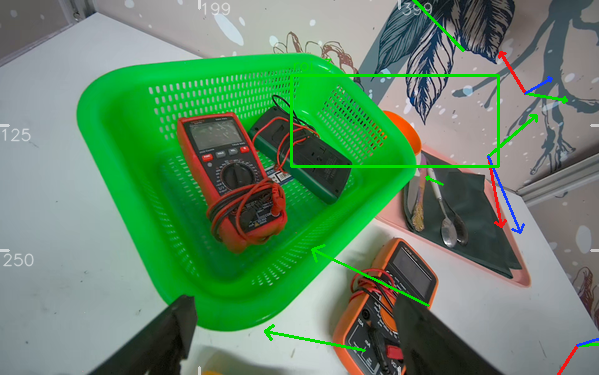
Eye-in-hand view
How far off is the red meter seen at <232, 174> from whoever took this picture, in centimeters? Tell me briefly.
I'd say 24.5 centimetres.
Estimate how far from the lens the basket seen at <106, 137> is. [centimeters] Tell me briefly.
Looks like 17.5 centimetres.
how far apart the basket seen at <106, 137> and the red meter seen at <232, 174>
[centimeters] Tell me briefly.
Just about 11.2 centimetres.
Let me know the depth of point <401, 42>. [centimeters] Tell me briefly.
Roughly 42.3 centimetres from the viewpoint.
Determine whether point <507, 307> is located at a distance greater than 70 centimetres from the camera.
nope
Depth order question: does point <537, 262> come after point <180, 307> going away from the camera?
yep
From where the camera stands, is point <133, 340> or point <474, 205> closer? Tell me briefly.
It looks like point <133, 340> is nearer.
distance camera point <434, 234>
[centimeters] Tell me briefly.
It's roughly 39.0 centimetres from the lens.
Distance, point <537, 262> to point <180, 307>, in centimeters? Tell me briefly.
About 73.3 centimetres apart.
